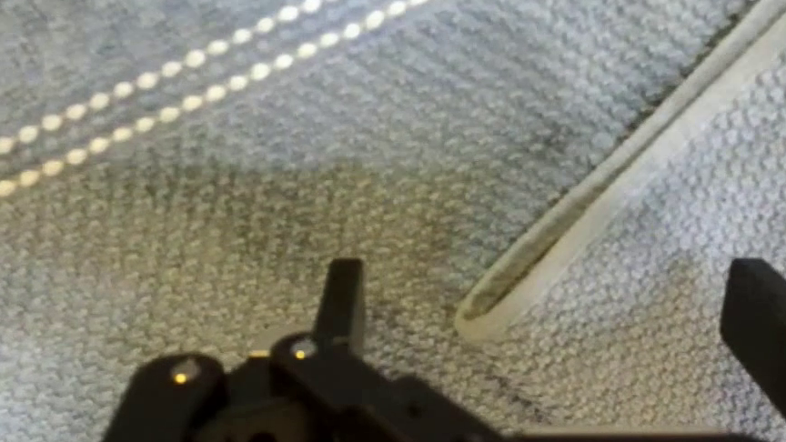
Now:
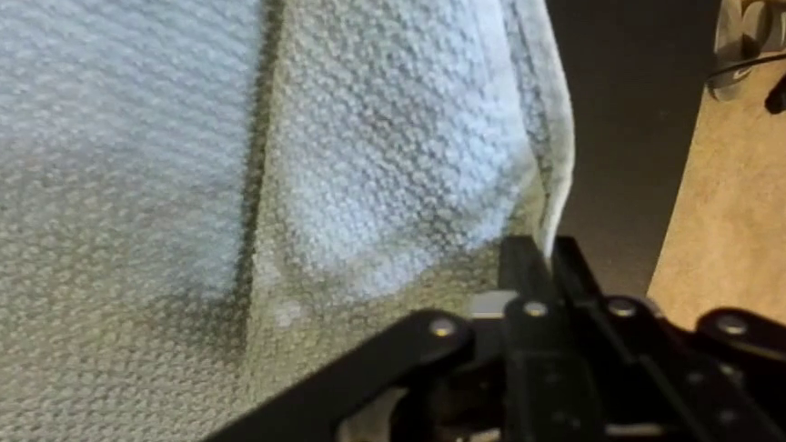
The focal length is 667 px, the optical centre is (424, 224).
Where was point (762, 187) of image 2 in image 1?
out of view
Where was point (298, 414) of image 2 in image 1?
on the gripper
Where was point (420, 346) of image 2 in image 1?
on the gripper
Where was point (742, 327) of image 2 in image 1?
on the gripper
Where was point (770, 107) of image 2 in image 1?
out of view
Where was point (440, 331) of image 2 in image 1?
on the gripper
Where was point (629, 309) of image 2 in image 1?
on the gripper
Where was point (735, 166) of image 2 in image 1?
out of view
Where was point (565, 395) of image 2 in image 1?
on the gripper
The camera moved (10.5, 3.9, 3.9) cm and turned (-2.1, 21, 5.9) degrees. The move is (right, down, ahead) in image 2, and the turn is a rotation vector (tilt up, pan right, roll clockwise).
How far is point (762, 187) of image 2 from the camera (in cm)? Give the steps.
Match in image 1: out of view, so can't triangulate
Depth ≈ 179.2 cm
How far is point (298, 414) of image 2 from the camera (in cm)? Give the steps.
Match in image 1: it moves with the camera, so can't triangulate
Depth ≈ 9.7 cm
